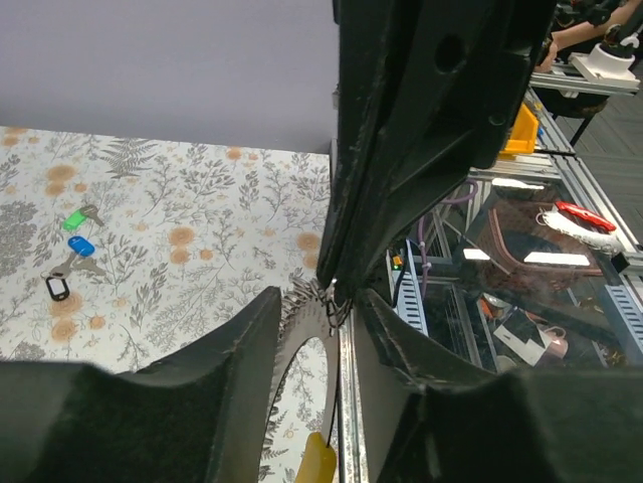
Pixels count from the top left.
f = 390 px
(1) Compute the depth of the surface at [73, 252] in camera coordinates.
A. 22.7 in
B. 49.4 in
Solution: A
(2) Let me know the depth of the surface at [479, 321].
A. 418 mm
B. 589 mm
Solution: B
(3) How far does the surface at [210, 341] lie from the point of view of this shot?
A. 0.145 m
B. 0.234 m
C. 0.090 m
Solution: C
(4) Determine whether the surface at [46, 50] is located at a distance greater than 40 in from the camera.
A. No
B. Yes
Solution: A
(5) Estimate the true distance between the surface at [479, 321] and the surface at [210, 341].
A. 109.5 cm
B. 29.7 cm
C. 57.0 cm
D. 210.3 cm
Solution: C
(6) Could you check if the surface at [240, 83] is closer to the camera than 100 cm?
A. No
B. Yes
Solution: B
